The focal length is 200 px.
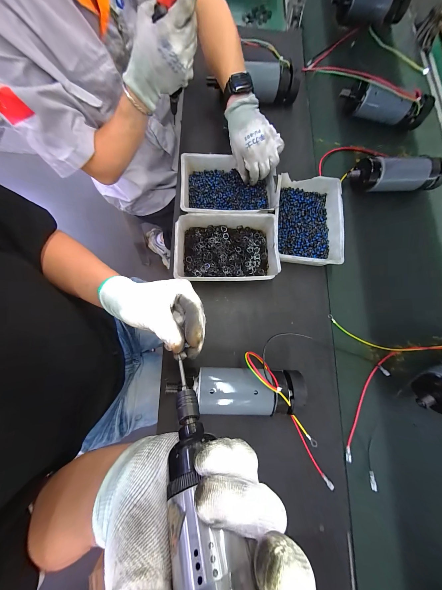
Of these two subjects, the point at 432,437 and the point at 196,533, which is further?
the point at 432,437

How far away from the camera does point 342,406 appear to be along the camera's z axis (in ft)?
1.284

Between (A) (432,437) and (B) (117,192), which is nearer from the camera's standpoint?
(A) (432,437)

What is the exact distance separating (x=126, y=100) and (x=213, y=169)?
0.191m

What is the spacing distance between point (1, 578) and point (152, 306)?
288 millimetres

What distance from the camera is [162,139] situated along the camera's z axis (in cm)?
55.3

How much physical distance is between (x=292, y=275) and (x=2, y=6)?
58.7 cm

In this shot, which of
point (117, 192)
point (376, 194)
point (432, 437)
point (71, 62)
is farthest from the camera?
point (117, 192)

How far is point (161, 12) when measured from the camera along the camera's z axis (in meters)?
0.276

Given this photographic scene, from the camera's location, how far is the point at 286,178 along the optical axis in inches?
17.70

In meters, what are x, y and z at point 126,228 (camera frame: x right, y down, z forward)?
(-0.470, -0.328, 0.990)

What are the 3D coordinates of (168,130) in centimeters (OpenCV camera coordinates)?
(-15.3, -47.7, 57.9)

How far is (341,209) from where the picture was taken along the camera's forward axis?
435 mm

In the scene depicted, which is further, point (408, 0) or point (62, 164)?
point (408, 0)

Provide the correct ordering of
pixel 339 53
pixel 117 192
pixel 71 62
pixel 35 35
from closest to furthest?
pixel 35 35
pixel 71 62
pixel 117 192
pixel 339 53

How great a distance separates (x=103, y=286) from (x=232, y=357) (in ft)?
0.830

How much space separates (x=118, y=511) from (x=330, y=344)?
0.408m

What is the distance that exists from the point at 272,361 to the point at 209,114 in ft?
2.016

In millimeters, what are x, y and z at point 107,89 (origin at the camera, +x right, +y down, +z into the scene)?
(-220, -399, 389)

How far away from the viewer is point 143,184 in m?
0.562

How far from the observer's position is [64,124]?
0.357 metres

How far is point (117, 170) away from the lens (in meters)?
0.443

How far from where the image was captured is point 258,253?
1.410ft
